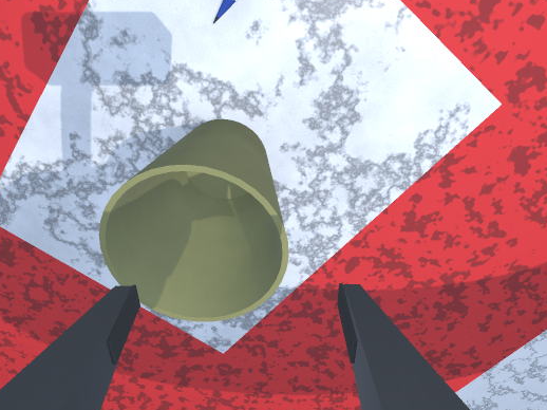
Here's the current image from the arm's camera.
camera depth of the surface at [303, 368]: 39 centimeters
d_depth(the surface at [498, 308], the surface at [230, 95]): 9 centimeters
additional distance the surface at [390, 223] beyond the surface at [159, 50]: 6 centimeters
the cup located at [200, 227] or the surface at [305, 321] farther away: the surface at [305, 321]
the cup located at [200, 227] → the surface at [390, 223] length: 15 centimeters
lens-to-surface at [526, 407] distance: 176 centimeters
